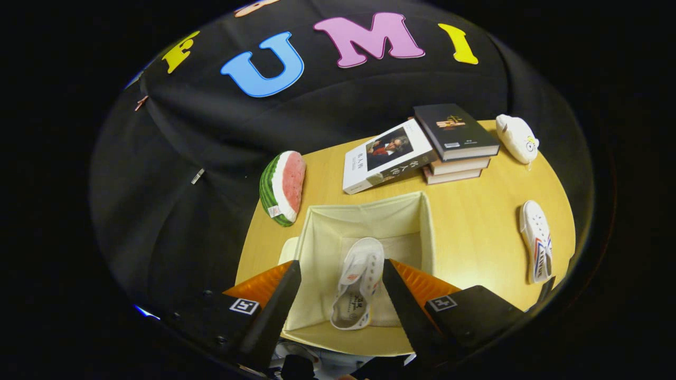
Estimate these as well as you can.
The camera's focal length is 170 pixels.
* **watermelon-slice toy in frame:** Yes.
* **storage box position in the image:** (x=364, y=231)
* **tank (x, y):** No tank in view.
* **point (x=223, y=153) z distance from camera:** 74.3 cm.
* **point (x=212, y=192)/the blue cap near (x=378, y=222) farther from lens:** Blue cap not found.
